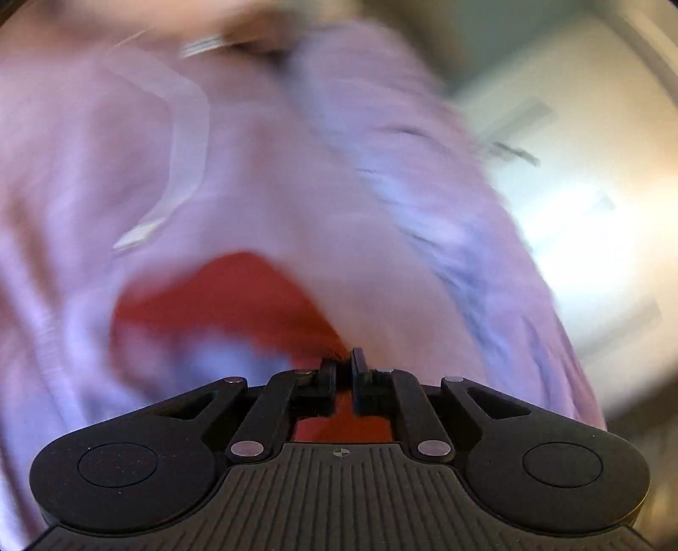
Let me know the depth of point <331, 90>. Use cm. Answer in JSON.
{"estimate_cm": 50.8}
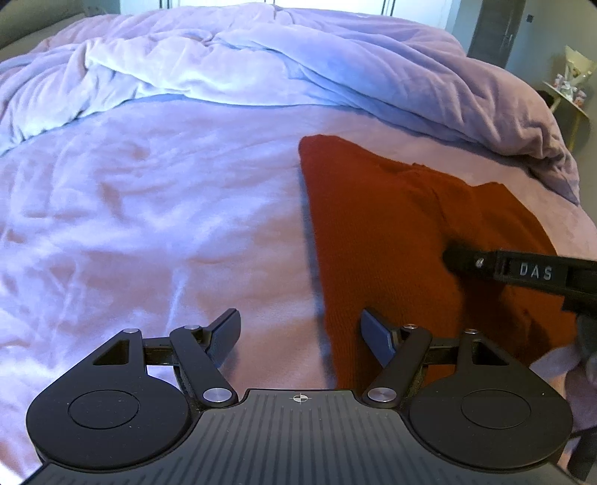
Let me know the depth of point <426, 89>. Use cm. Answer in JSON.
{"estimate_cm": 37.5}
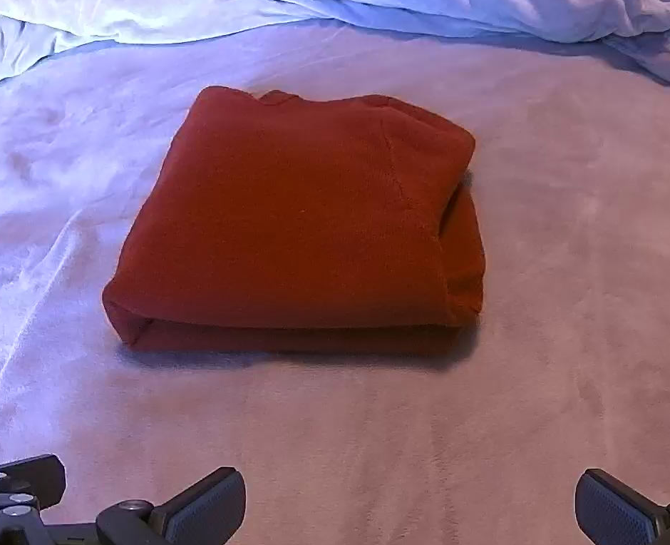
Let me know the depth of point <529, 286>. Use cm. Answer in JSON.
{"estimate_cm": 33.3}
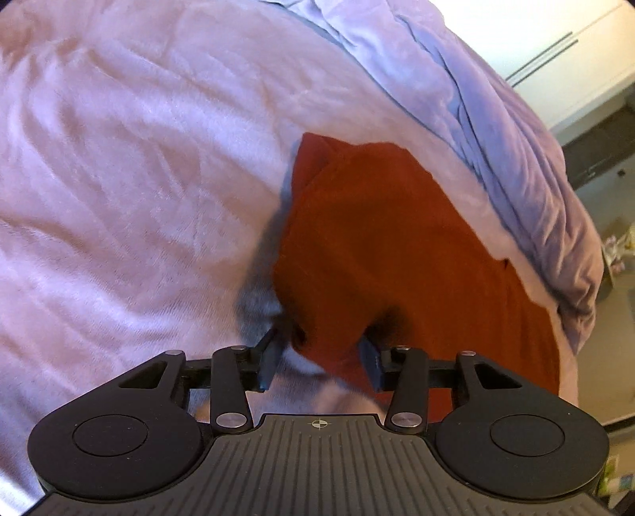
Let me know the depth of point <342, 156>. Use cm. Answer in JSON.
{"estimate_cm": 22.3}
